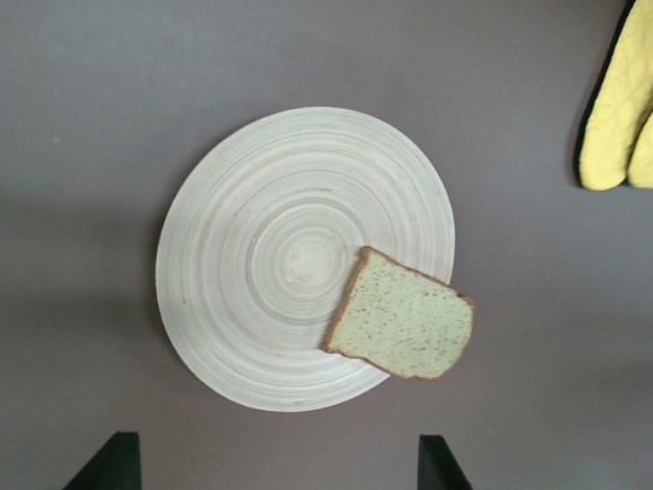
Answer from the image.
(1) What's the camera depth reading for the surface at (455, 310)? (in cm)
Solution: 49.1 centimetres.
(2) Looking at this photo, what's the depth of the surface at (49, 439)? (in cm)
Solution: 42.0 centimetres.
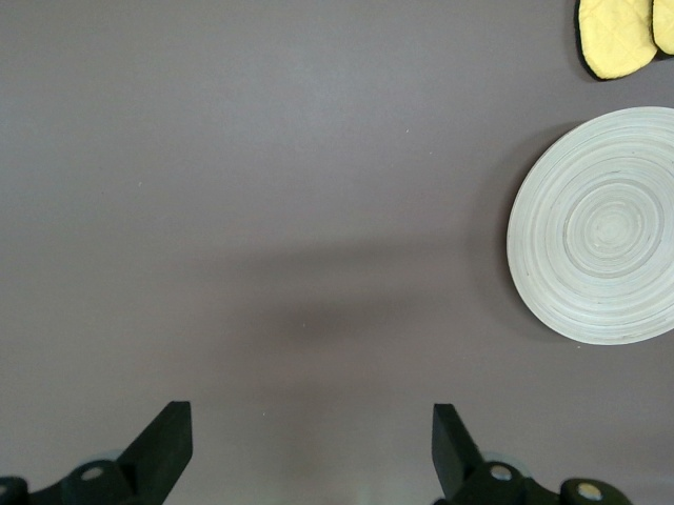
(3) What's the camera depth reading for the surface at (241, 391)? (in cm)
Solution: 58.3 centimetres.
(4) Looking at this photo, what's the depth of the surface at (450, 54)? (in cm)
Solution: 48.5 centimetres.
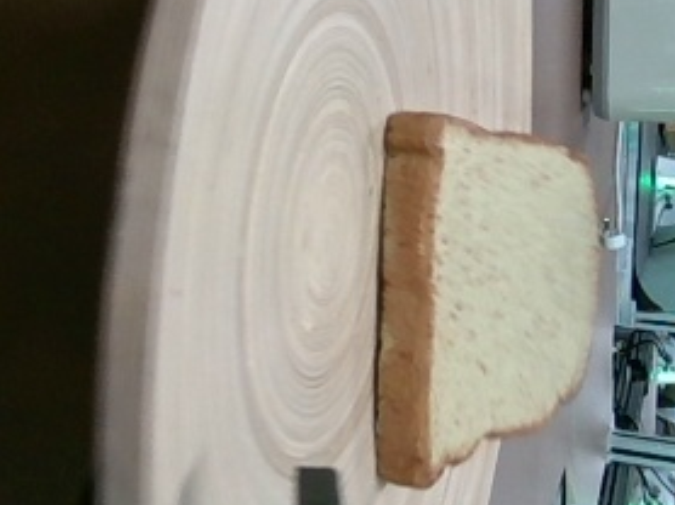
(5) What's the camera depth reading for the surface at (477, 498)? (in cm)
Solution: 39.3 centimetres.
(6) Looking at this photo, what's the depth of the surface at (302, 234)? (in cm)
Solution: 23.5 centimetres.
